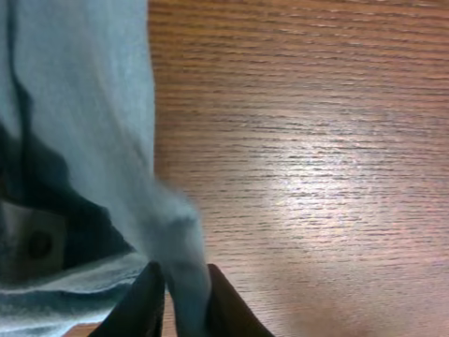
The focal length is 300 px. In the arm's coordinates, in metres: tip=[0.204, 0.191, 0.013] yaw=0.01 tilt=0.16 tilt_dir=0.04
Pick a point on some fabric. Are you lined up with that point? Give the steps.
Fabric: at (20, 89)
Where the gripper would land: (173, 246)
Offset right in the picture: about -0.042 m
Offset up in the picture: about 0.056 m
Picture right, in the arm's axes = (cos(yaw), sin(yaw)) = (cos(0.01), sin(0.01)) = (1.000, 0.010)
Picture up, in the arm's axes = (-sin(yaw), cos(yaw)) = (-0.010, 1.000)
Move = offset right * picture right + offset up * picture up = -0.042 * (1.000, 0.010) + 0.056 * (-0.010, 1.000) = (-0.043, 0.056) m
Target = tip + move = (0.204, 0.191) + (-0.043, 0.056) = (0.161, 0.247) m
Length of the move = sqrt((-0.043)^2 + 0.056^2) = 0.071 m
Lined up (within 0.02 m)? 0.071 >= 0.02, so no
